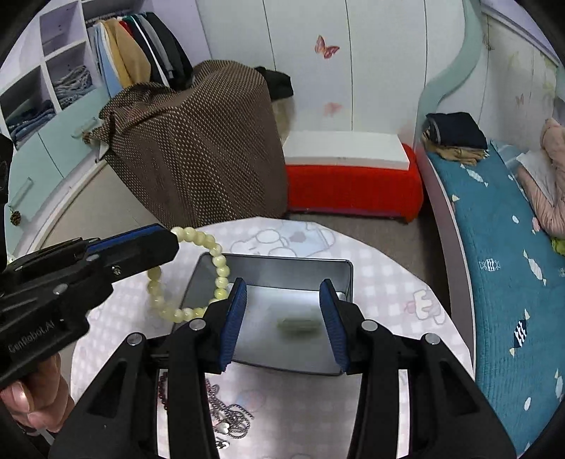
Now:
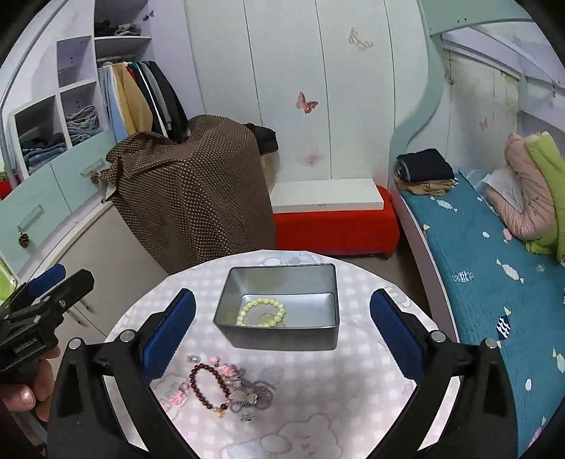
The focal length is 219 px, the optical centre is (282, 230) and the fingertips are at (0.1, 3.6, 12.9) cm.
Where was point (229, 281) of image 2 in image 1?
[200, 269]
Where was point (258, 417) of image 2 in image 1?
[230, 445]
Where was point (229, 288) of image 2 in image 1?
[201, 278]
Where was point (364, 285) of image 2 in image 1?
[390, 283]
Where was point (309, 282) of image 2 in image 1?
[314, 276]
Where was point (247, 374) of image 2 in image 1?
[221, 394]
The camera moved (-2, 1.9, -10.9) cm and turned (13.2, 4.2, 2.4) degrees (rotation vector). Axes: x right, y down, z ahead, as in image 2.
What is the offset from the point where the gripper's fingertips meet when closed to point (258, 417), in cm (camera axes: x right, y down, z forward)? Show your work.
Match in image 1: (230, 445)
Lens distortion: too large to triangulate
Depth by eye ~ 18.3 cm
Right of the camera ~ -2.8 cm
Down from the camera ~ 21.8 cm
Offset = (right, down, depth) - fingertips = (-2.8, 21.8, 18.3) - (0.1, 3.6, 12.9) = (-2.9, 18.2, 5.4) cm
Would the fingertips close on that exact spot? no
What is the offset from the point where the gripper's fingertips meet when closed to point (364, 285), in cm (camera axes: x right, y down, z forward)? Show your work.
Match in image 1: (390, 283)
Lens distortion: noticeable, but triangulation still works here
Corrected for the turn = (390, 283) rotated by (-13.2, -4.2, -2.4) degrees = (382, 333)
Disparity in y = 333 - 285 = 48 px
Pixels from centre = 333 - 230 = 103 px
Depth = (focal length * move down - pixels from centre * move ahead) / disparity = (219 * 1.9 - 103 * (-10.9)) / 48 = (416.1 - (-1122.7)) / 48 = 1538.8 / 48 = 32.1 cm
Right of the camera ~ 13.0 cm
Down from the camera ~ 8.7 cm
Offset = (right, down, depth) - fingertips = (13.0, 8.7, 32.1) - (0.1, 3.6, 12.9) = (12.9, 5.1, 19.2) cm
Would the fingertips close on that exact spot? no
